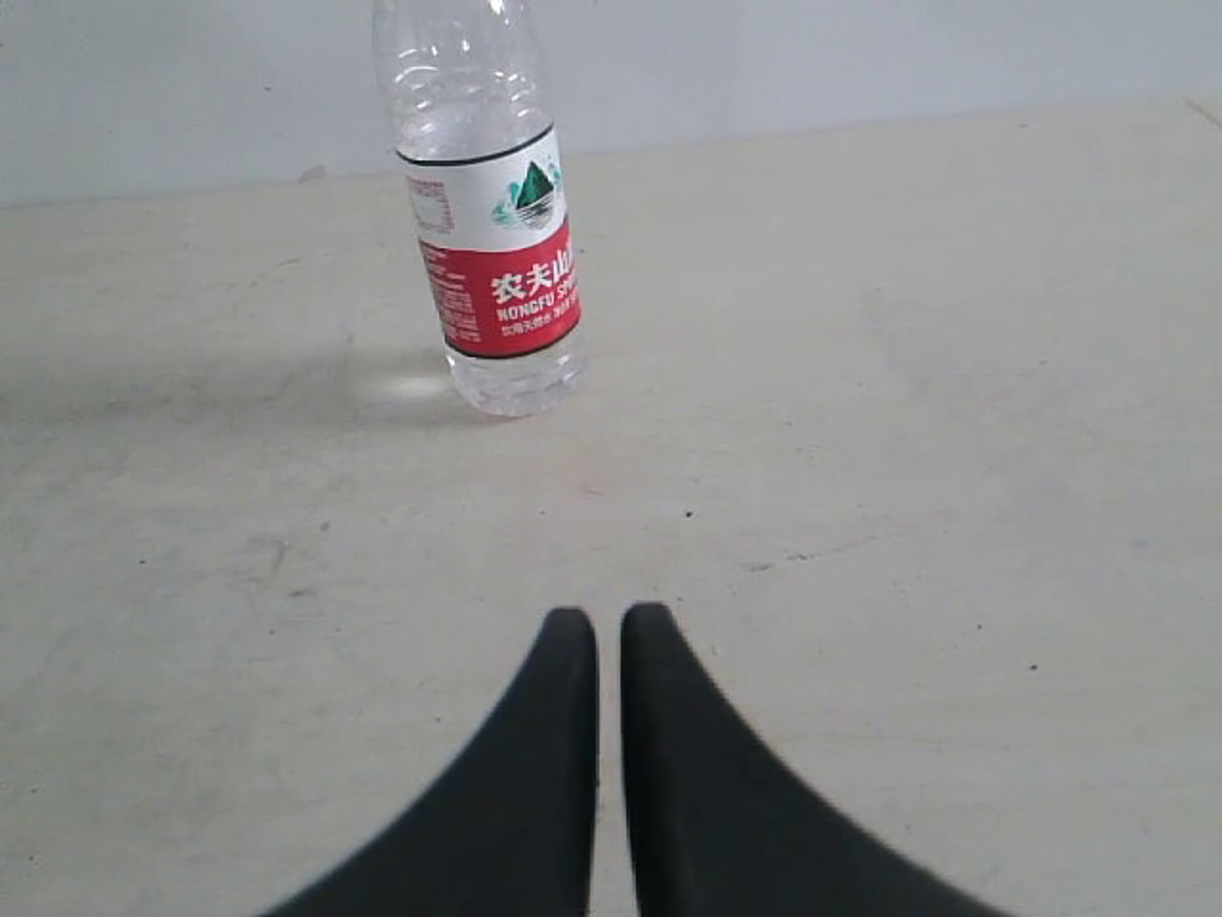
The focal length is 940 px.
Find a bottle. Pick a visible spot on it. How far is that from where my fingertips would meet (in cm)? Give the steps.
Where the fingertips would meet: at (604, 669), depth ≈ 12.0 cm
Bottle: at (461, 62), depth ≈ 34.1 cm
Ahead = object depth - fingertip depth = 34.1 - 12.0 = 22.1 cm
Right of the fingertips ≈ -5.3 cm
Down from the fingertips ≈ -16.1 cm
Total distance = sqrt(ahead^2 + right^2 + down^2) = sqrt(22.1^2 + (-5.3)^2 + (-16.1)^2) = 27.9 cm
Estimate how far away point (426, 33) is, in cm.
33.8
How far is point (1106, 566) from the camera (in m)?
0.33
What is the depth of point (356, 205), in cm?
64.7
